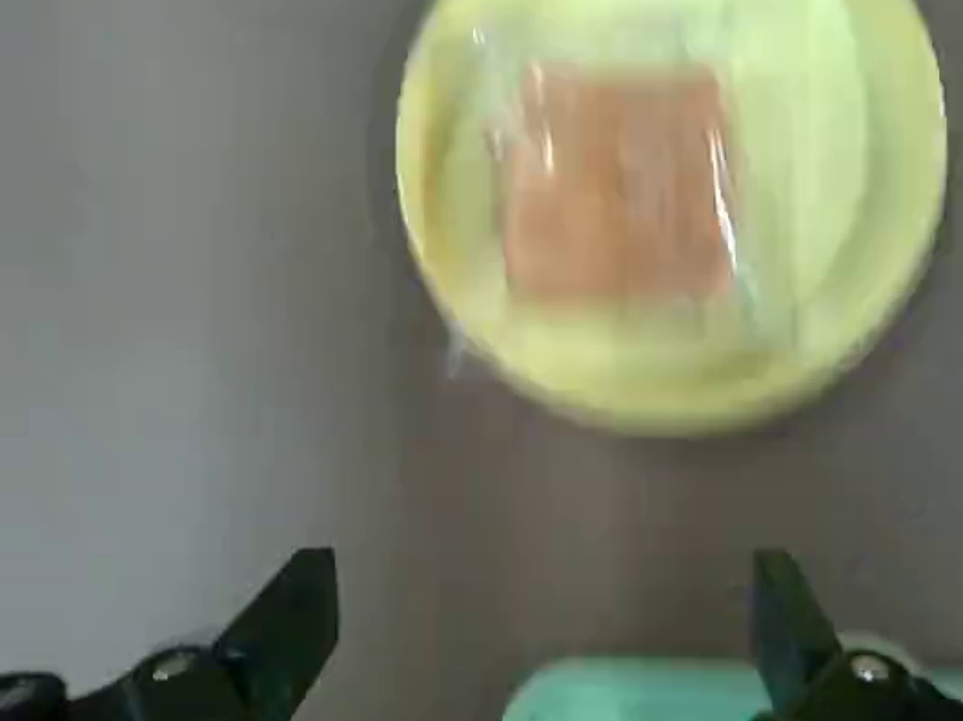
- Move the jaws to point at the yellow plate at column 874, row 159: how far each way, in centimeters?
- Right 10.6 cm and up 9.8 cm
- How far is the yellow plate at column 874, row 159 beyond where the jaws currently end, along the gripper axis, in centimeters?
- About 10.1 cm
